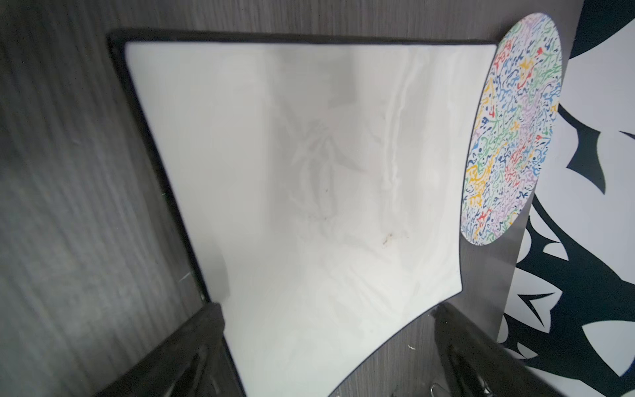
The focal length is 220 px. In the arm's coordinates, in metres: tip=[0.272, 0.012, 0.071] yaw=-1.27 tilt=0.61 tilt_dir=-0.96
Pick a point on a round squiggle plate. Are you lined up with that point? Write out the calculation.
Round squiggle plate: at (517, 112)
Going straight down, the gripper lands at: (279, 263)
Offset right in the picture: about 0.316 m
Offset up in the picture: about 0.083 m
Picture right, in the arm's axes = (cos(yaw), sin(yaw)) = (cos(-1.27), sin(-1.27)) = (0.296, -0.955)
Picture up, in the arm's axes = (-sin(yaw), cos(yaw)) = (0.955, 0.296)
Move = offset right * picture right + offset up * picture up = 0.316 * (0.296, -0.955) + 0.083 * (0.955, 0.296) = (0.173, -0.277) m
Target = tip + move = (0.272, 0.012) + (0.173, -0.277) = (0.445, -0.265) m
Distance to move = sqrt(0.173^2 + (-0.277)^2) = 0.327 m
Lined up (within 0.02 m)? 0.327 >= 0.02, so no
